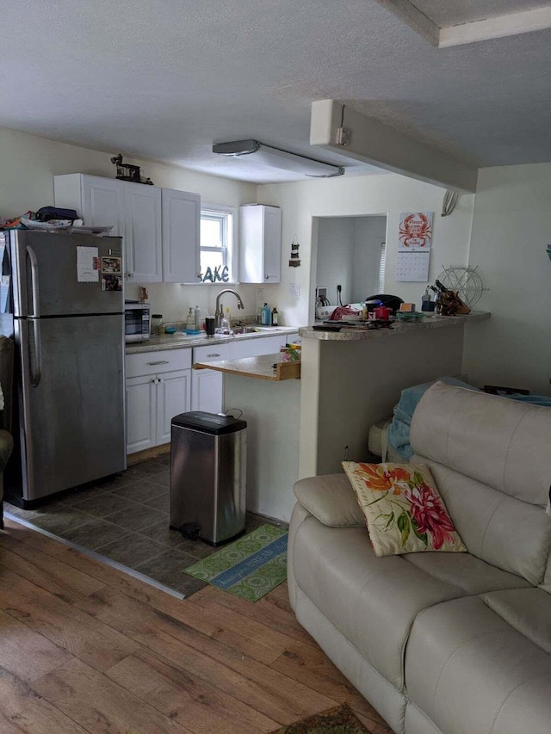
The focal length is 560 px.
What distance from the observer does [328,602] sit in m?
2.05

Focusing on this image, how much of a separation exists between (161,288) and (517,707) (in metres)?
4.36

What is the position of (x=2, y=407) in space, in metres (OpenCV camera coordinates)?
(-1.54, 0.23, 3.16)

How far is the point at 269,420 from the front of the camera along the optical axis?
3387 mm

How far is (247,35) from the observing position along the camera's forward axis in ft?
6.84

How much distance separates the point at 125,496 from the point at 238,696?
6.53 ft

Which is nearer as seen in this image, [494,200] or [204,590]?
[204,590]

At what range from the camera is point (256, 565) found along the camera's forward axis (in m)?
2.89

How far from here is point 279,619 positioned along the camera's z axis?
2473 millimetres

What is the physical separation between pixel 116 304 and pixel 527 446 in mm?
2769

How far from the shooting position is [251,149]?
3896 millimetres

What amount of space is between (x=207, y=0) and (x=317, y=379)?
1712 millimetres

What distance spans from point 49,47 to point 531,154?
10.5 feet

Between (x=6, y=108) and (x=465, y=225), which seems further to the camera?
(x=465, y=225)

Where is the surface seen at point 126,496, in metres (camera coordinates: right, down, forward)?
(-1.00, 0.87, 3.77)

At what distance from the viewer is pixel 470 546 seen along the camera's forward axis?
2.23m

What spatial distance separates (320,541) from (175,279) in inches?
127

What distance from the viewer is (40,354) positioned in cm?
340

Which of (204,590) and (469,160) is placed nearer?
(204,590)

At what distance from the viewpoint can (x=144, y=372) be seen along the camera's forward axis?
4301mm

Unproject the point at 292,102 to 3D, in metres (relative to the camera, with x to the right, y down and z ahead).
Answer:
(0.09, -1.40, 2.96)

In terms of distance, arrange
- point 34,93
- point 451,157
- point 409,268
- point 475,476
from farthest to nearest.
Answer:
point 409,268 > point 451,157 > point 34,93 > point 475,476

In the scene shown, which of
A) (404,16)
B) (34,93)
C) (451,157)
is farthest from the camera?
(451,157)
